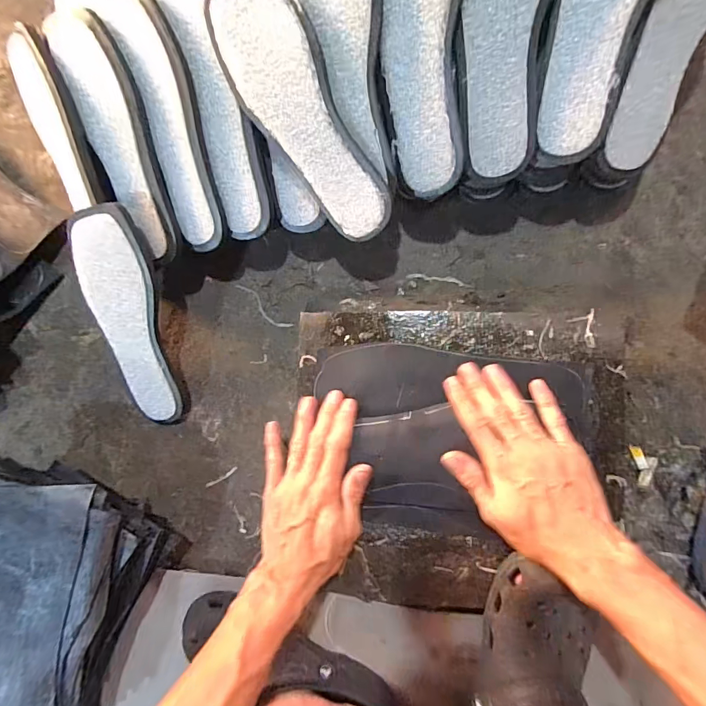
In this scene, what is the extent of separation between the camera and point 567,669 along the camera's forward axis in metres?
0.378

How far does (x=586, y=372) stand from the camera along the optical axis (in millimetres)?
418

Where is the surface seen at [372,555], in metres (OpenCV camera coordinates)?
(0.020, 0.213, 0.438)

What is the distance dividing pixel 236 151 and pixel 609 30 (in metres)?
0.345

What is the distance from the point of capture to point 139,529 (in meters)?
0.459

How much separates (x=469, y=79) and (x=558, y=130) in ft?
0.309

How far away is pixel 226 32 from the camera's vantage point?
0.370 metres

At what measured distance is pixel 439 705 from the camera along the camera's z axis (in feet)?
1.436

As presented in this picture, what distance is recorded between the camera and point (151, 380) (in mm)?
491

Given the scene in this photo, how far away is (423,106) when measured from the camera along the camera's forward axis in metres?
0.384

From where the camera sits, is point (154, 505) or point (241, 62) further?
point (154, 505)

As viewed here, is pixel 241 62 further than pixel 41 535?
No

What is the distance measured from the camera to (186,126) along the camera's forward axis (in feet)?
1.370

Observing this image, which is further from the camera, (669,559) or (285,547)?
(669,559)

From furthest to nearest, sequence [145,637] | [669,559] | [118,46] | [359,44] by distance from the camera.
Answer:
[145,637], [669,559], [118,46], [359,44]

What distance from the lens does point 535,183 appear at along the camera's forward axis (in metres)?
0.468

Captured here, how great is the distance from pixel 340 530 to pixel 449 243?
0.339 metres

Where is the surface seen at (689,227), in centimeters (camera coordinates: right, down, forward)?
(36.5, -13.6, 45.7)

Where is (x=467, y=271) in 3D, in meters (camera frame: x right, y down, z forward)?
(0.134, -0.095, 0.489)

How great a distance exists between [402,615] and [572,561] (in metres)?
0.208

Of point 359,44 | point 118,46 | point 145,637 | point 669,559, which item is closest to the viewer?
point 359,44

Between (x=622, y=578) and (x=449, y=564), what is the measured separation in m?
0.158

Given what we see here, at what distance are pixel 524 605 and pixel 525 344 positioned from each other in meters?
0.243
